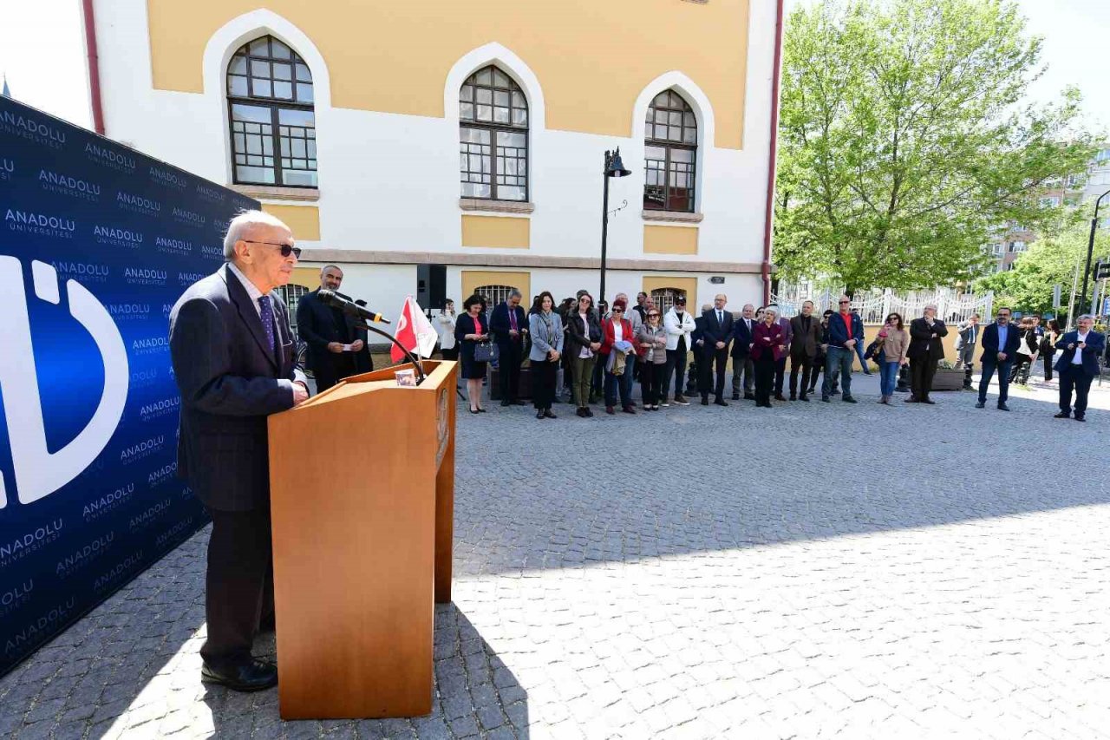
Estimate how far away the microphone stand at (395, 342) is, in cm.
255.7
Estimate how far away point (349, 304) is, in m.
2.350
